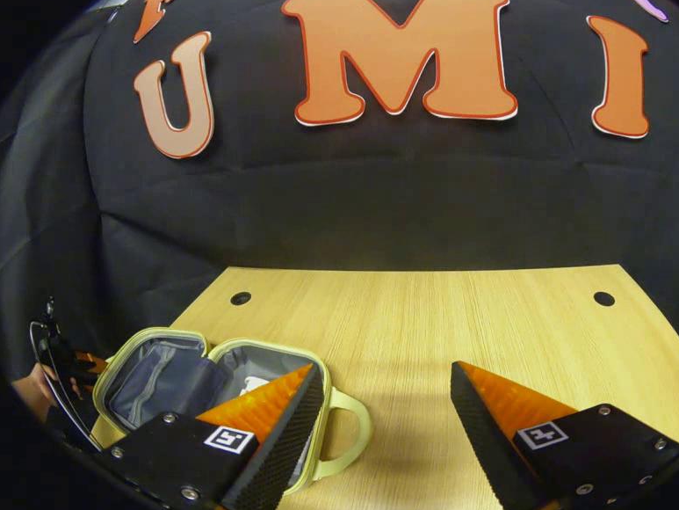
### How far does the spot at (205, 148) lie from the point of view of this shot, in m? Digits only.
0.517

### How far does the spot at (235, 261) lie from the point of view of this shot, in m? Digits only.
0.723

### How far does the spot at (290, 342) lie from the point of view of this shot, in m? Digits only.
0.504

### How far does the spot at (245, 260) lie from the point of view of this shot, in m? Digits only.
0.724

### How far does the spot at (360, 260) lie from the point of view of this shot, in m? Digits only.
0.650

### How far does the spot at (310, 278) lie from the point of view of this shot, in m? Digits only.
0.691

